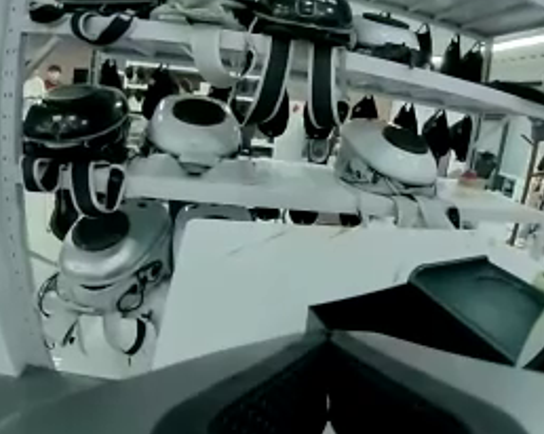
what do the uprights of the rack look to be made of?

The uprights look like white painted metal with punched holes.

In this picture, how far from the camera is the surface at 171,108, in cm? Answer in JSON.

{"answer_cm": 99.6}

Can you tell me whether the spot at pixel 462,302 or the surface at 110,350 is closer to the camera? Answer in JSON.

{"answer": "spot at pixel 462,302"}

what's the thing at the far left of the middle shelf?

a rounded black device with straps

Compared to the surface at 431,167, how much farther from the lens is the surface at 462,57, in cm? Answer in JSON.

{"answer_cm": 36.6}

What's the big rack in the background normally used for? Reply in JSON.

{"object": "rack", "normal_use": "storing items on shelves"}

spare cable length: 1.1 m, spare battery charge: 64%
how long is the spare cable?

1.1 m

Compute the depth of the surface at 148,350 in camera coordinates. Use cm. Answer in JSON.

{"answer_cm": 101.8}

